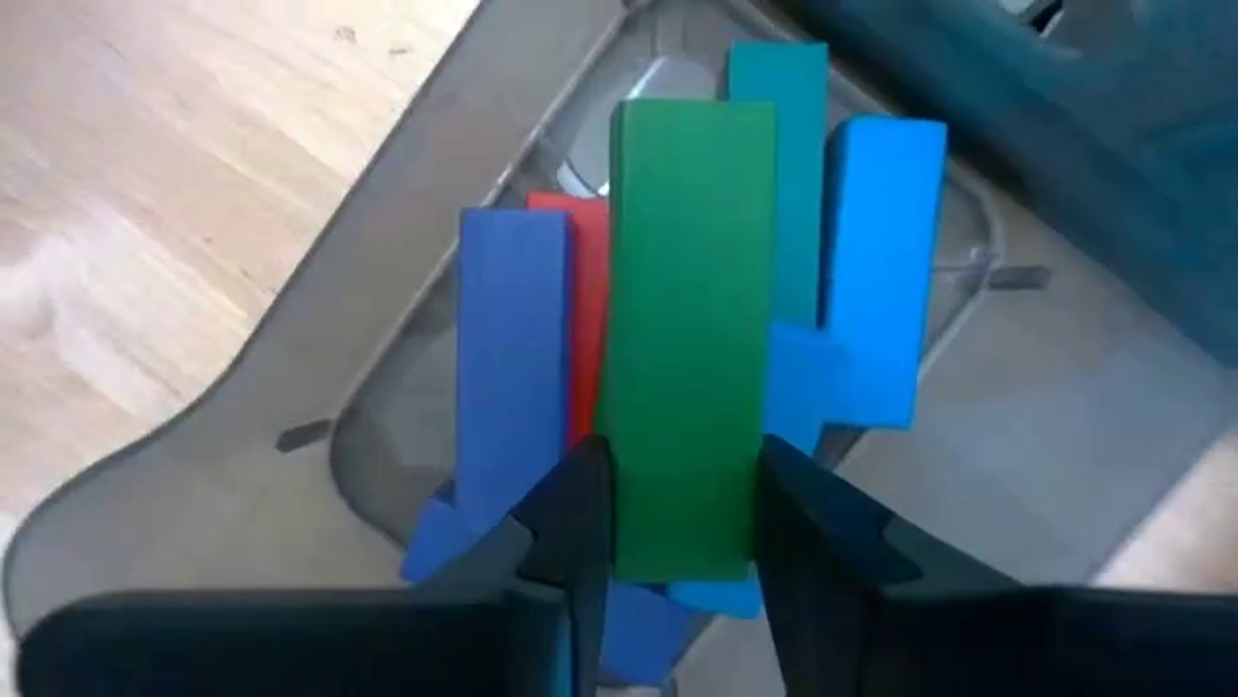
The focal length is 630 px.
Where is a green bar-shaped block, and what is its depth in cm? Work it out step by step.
Location: (693, 148)
Opposite edges: (677, 577), (696, 103)
Size in the image = √((696 - 677)² + (577 - 103)²) = 474 px
Physical size ≈ 6.9 cm
Distance = focal length × physical size / size in the image = 630 × 6.9 / 474 = 9.2 cm
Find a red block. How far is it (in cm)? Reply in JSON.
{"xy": [587, 210], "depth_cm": 14.5}
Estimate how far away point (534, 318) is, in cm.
13.1
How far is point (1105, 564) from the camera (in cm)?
17.2
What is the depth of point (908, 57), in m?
0.146
